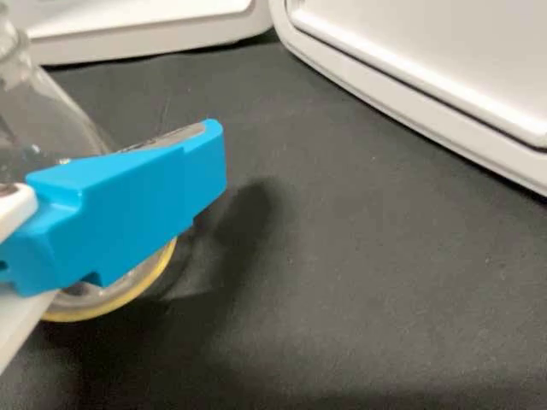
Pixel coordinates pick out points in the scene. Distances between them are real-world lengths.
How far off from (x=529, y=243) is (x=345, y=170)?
9.6cm

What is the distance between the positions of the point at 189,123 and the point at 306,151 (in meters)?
0.089

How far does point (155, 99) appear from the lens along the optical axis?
28.8 cm

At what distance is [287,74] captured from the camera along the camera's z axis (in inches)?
11.55

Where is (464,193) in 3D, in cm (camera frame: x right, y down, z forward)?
(10.3, -0.7, 20.0)

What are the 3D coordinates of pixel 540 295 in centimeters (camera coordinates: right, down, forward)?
(11.5, 3.8, 15.9)

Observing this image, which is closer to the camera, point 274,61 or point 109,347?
point 109,347

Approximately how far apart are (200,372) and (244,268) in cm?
5.0

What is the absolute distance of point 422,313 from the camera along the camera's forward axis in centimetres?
15.9

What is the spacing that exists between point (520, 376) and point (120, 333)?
0.529 feet

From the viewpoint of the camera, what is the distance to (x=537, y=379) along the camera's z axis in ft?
0.454

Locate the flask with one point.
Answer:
(43,95)

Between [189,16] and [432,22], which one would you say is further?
[189,16]

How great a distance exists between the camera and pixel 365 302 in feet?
0.539

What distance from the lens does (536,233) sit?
0.179 metres

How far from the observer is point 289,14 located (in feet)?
0.926

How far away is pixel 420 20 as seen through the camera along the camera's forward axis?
198 millimetres

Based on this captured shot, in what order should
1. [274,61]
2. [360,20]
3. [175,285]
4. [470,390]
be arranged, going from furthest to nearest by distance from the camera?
1. [274,61]
2. [360,20]
3. [175,285]
4. [470,390]
